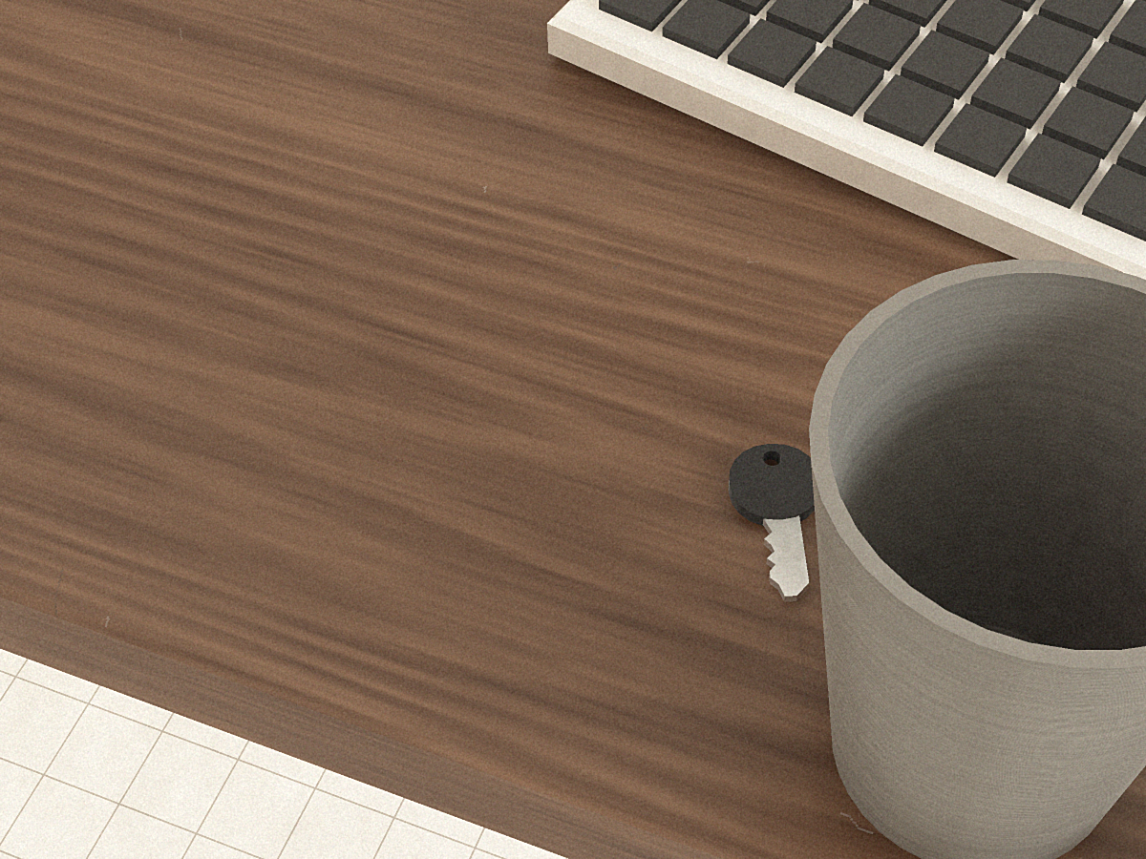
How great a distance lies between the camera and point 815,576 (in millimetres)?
406

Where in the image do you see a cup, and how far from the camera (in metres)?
(1004, 534), 0.374 metres

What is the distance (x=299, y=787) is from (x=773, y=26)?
91.3 cm

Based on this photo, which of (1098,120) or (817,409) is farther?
(1098,120)

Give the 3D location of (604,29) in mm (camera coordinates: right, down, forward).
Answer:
(8, -101, 490)

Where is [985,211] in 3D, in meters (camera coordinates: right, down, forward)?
(0.096, -0.051, 0.452)

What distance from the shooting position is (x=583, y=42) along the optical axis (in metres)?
0.49

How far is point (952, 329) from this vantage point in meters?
0.33

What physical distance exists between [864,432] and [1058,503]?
0.05 metres

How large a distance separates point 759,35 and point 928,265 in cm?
7.4

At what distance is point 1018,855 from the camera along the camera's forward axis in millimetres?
357

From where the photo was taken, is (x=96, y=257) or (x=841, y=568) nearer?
(x=841, y=568)

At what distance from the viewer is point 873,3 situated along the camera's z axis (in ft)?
1.61

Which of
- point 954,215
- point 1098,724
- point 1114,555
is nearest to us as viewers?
point 1098,724

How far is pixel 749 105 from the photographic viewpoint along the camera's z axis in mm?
474

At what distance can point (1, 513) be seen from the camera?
0.42m

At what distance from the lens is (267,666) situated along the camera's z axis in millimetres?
396

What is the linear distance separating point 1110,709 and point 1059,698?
0.033 feet
